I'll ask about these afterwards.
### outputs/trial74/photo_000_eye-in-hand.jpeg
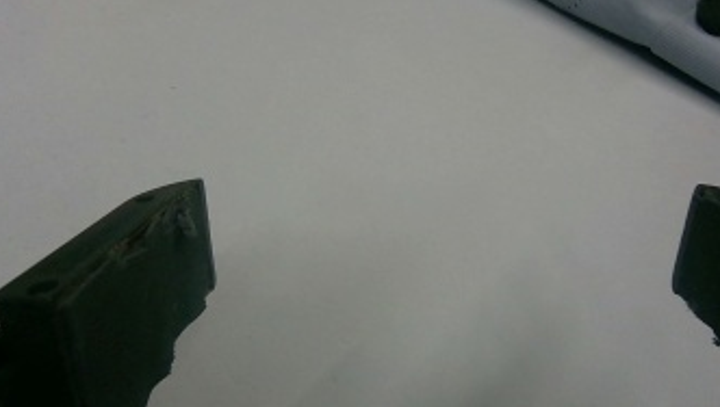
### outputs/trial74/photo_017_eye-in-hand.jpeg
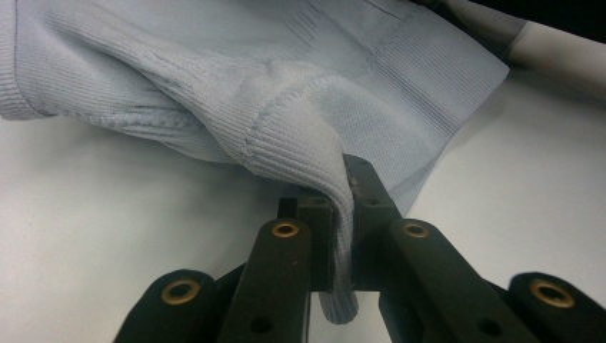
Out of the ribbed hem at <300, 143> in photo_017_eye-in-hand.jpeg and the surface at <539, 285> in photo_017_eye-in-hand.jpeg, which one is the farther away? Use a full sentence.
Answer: Between the ribbed hem at <300, 143> in photo_017_eye-in-hand.jpeg and the surface at <539, 285> in photo_017_eye-in-hand.jpeg, the one lying at greater depth is the ribbed hem at <300, 143> in photo_017_eye-in-hand.jpeg.
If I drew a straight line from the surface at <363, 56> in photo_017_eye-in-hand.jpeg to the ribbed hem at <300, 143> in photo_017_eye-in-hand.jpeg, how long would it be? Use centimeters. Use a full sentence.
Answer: The distance from the surface at <363, 56> in photo_017_eye-in-hand.jpeg to the ribbed hem at <300, 143> in photo_017_eye-in-hand.jpeg is 10.8 cm.
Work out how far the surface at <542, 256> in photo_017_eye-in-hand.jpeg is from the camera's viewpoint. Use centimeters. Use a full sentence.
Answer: The distance between the camera and the surface at <542, 256> in photo_017_eye-in-hand.jpeg comes out to 14.0 cm.
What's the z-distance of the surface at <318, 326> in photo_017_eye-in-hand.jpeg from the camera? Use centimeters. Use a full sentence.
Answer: Looking through the camera, the surface at <318, 326> in photo_017_eye-in-hand.jpeg is about 11.0 cm away.
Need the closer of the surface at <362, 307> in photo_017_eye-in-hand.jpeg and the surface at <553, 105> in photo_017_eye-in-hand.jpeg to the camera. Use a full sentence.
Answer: Of the surface at <362, 307> in photo_017_eye-in-hand.jpeg and the surface at <553, 105> in photo_017_eye-in-hand.jpeg, the shallower in depth is the surface at <362, 307> in photo_017_eye-in-hand.jpeg.
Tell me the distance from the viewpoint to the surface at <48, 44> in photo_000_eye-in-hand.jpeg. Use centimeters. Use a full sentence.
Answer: The distance from the camera to the surface at <48, 44> in photo_000_eye-in-hand.jpeg is 21.8 cm.
